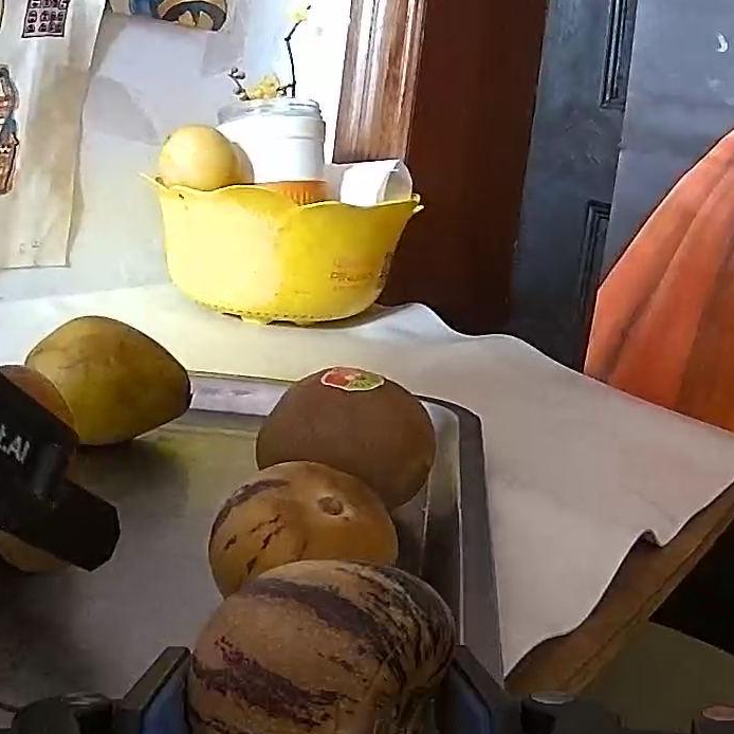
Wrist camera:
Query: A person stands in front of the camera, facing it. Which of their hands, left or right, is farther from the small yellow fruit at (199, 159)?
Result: Left.
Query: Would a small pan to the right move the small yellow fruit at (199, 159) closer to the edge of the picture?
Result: Yes.
